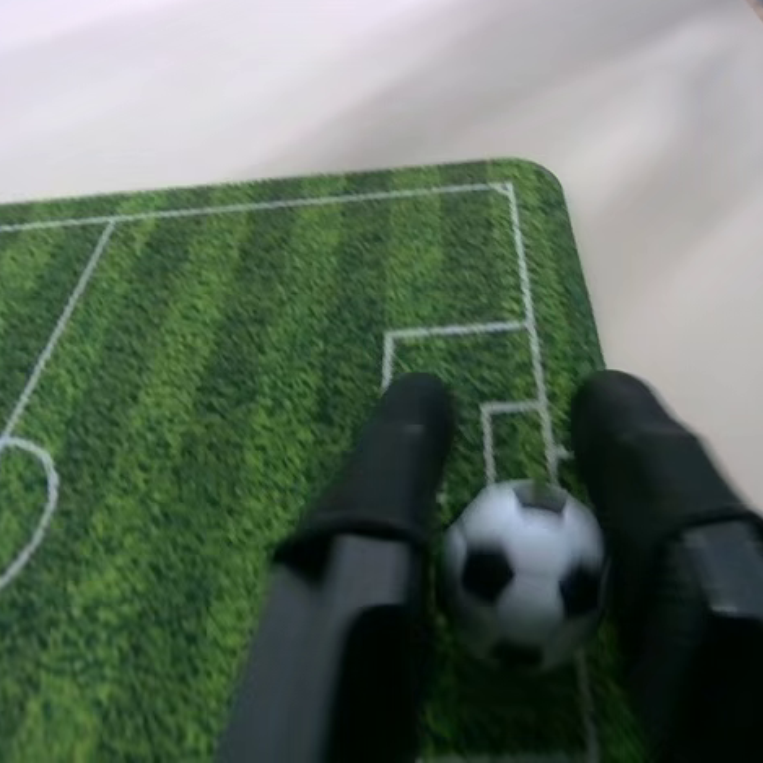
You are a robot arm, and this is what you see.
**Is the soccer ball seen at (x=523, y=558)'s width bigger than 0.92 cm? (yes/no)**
Yes.

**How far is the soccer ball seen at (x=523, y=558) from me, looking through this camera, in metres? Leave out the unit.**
0.075

